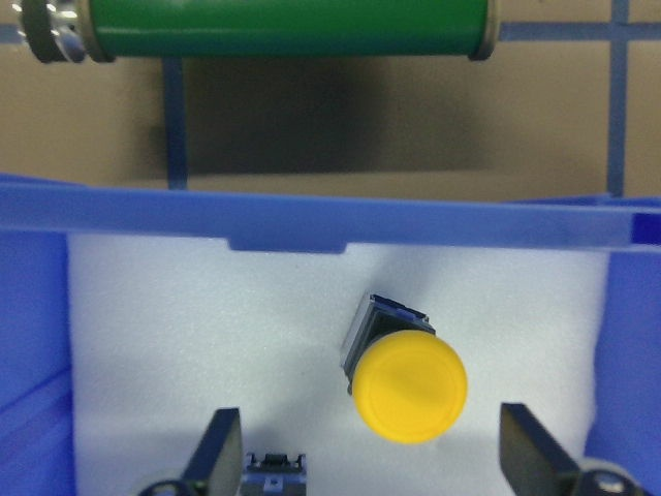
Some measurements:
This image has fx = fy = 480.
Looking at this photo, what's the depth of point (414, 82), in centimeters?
Estimated at 25.4 centimeters.
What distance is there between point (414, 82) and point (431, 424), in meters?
0.174 meters or so.
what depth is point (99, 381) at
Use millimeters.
Approximately 230 millimeters.
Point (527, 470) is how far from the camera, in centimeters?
Roughly 13.8 centimeters.
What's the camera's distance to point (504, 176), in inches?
It's roughly 10.2 inches from the lens.
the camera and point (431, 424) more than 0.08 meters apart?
yes
